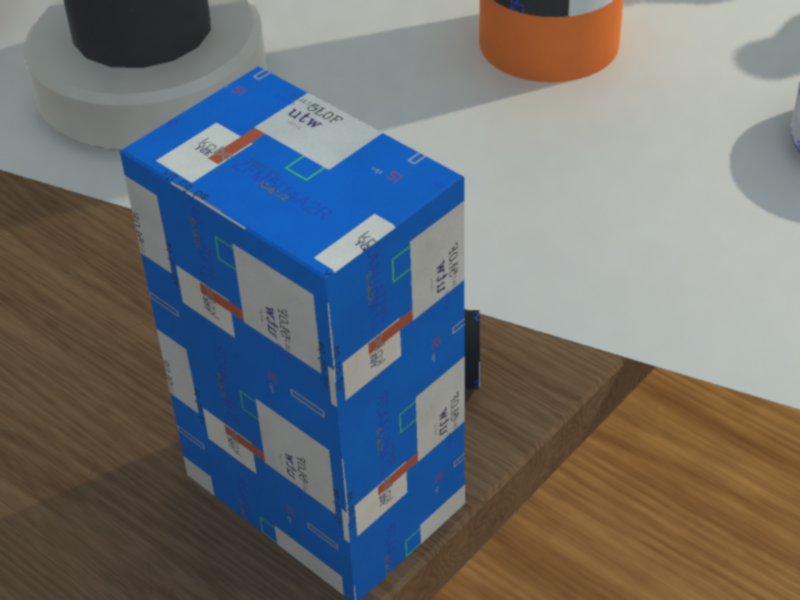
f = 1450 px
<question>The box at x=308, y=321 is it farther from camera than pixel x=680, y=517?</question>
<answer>No</answer>
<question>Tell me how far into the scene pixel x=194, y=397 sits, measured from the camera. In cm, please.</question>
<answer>Approx. 52.8 centimetres</answer>
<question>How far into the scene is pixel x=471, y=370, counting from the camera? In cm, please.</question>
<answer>Approx. 58.4 centimetres</answer>
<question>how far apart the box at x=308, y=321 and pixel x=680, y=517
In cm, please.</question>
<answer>Approx. 104.2 centimetres</answer>
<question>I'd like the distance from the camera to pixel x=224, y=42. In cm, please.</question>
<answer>Approx. 73.4 centimetres</answer>
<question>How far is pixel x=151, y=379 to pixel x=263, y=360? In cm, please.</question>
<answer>Approx. 15.5 centimetres</answer>
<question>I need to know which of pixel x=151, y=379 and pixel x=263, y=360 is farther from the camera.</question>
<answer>Pixel x=151, y=379</answer>
